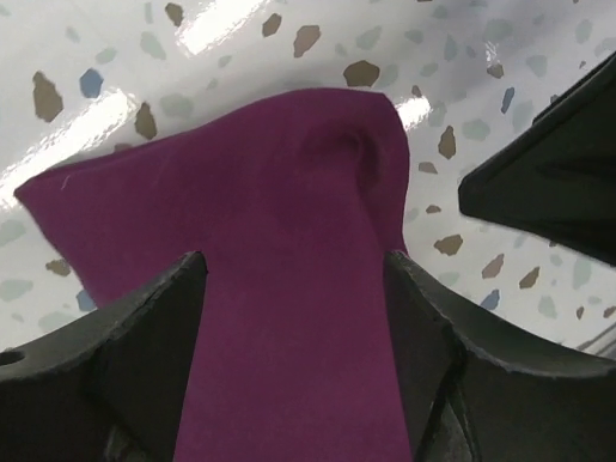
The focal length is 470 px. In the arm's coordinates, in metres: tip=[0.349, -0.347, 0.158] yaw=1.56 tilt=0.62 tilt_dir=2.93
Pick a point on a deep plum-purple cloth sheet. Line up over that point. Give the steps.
Deep plum-purple cloth sheet: at (285, 189)
Going straight down, the gripper lands at: (279, 194)
Offset right in the picture ≈ 0.002 m
Offset up in the picture ≈ 0.002 m
Picture right, in the arm's axes = (cos(yaw), sin(yaw)) = (cos(1.56), sin(1.56)) = (0.011, 1.000)
Picture up, in the arm's axes = (-sin(yaw), cos(yaw)) = (-1.000, 0.011)
Move = offset right · picture right + offset up · picture up = 0.002 · (0.011, 1.000) + 0.002 · (-1.000, 0.011) = (-0.002, 0.002) m
Goal = tip + move = (0.349, -0.347) + (-0.002, 0.002) = (0.347, -0.345) m
Length of the move = √((-0.002)² + 0.002²) = 0.003 m
Lined up before moving (within 0.02 m)? 0.003 < 0.02, so yes
